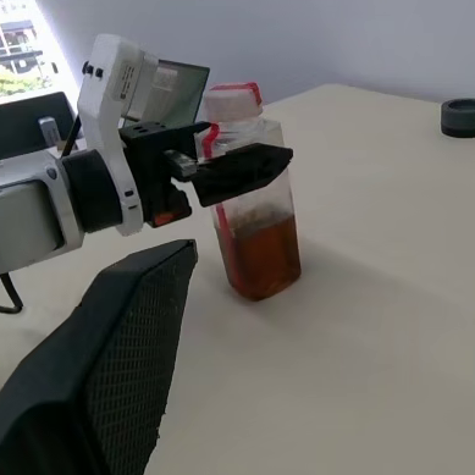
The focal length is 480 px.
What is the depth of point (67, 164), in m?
0.280
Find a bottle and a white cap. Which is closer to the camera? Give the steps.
Bottle: at (255, 226), depth ≈ 34.2 cm
White cap: at (231, 101), depth ≈ 30.1 cm
Compare the depths: 30.1 < 34.2
Closer: white cap
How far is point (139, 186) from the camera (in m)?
0.298
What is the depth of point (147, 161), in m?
0.297
